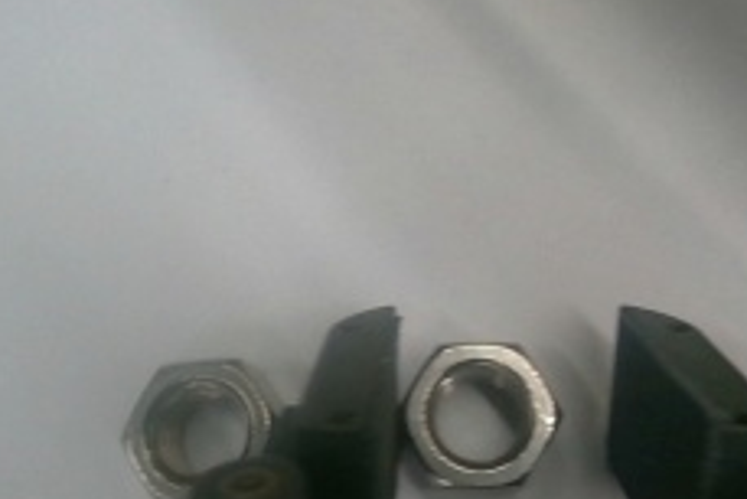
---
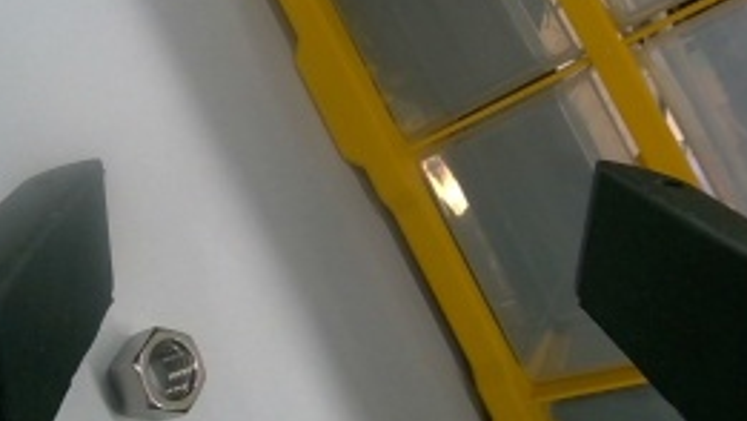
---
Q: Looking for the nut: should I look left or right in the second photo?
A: Left.
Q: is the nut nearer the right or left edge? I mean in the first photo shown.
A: Right.
